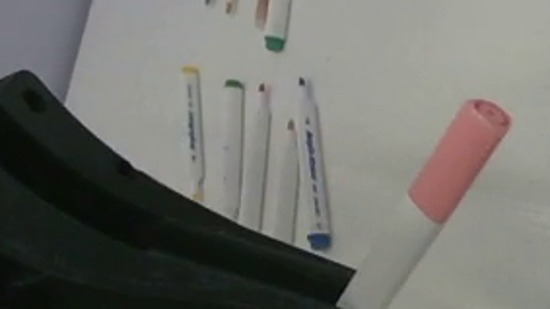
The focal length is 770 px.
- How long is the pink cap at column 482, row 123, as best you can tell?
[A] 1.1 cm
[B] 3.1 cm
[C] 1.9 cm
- B
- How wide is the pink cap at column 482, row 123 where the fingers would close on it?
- 1.2 cm
